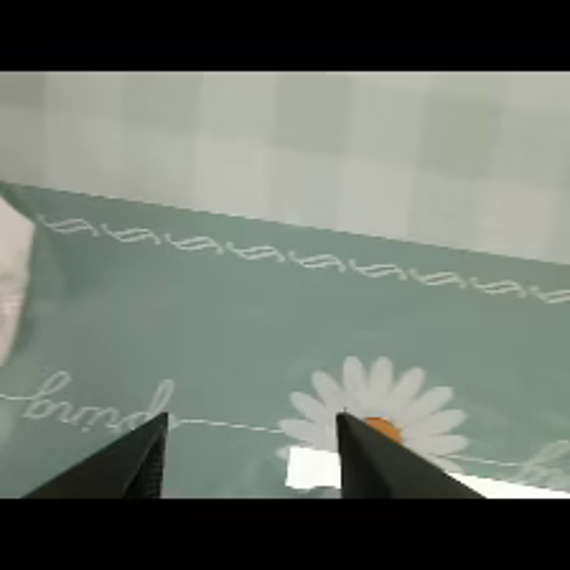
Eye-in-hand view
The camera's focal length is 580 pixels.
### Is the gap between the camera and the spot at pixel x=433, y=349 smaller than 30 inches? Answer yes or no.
yes

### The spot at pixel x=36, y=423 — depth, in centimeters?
Estimated at 37.3 centimeters.

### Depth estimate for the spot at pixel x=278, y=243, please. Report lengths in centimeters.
It's roughly 33.4 centimeters from the lens.

